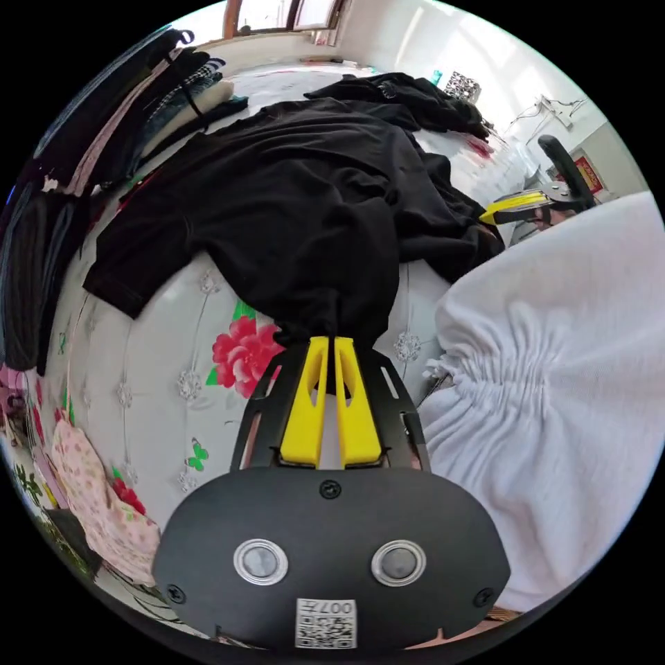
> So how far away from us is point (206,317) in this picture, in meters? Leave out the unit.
0.212
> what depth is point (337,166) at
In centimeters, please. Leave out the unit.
25.7
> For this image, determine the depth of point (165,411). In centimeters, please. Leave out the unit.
18.5
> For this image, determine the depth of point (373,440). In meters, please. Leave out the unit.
0.066
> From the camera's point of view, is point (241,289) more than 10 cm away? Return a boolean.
True
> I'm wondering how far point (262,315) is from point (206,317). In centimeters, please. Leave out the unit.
7.4
